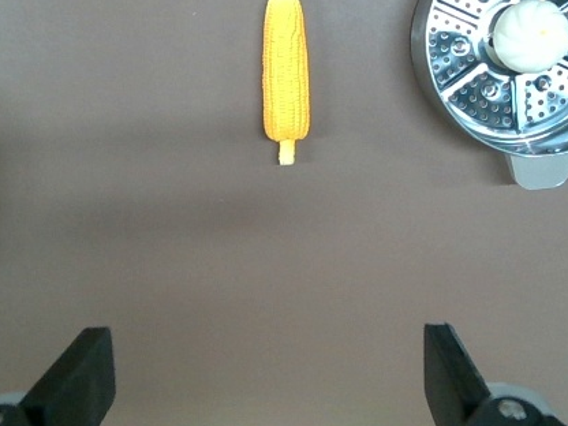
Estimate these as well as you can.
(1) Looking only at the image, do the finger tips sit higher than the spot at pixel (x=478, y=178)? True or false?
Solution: False
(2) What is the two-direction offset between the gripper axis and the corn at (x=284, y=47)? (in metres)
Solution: left: 0.007, up: 0.113
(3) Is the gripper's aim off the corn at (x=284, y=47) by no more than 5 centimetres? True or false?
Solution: False
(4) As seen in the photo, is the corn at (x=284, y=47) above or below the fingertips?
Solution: Above
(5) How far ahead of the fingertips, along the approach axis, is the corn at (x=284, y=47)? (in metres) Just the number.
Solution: 0.411
